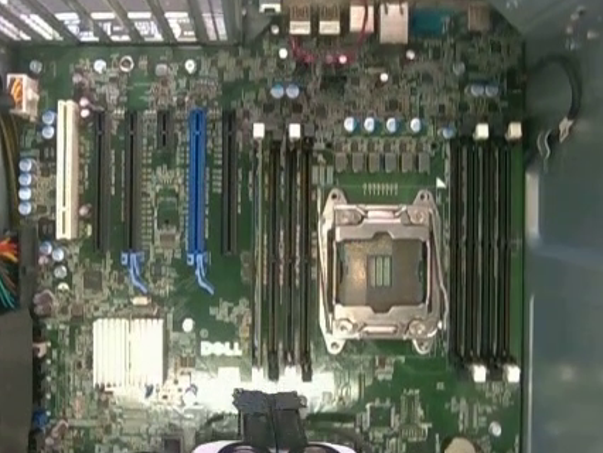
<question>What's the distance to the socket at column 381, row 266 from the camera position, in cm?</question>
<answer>about 36.0 centimetres</answer>
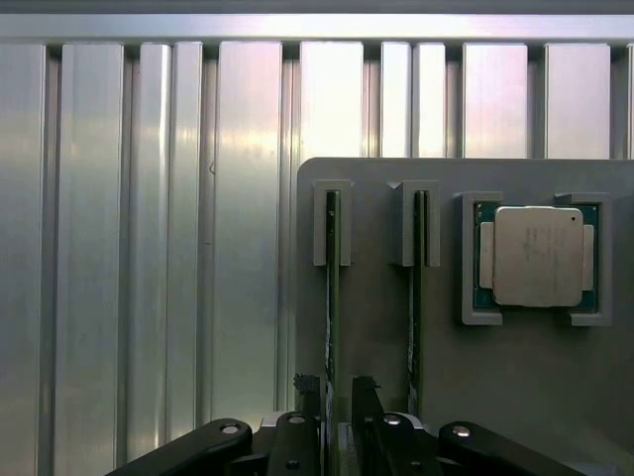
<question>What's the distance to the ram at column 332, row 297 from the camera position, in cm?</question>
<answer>about 16.2 centimetres</answer>
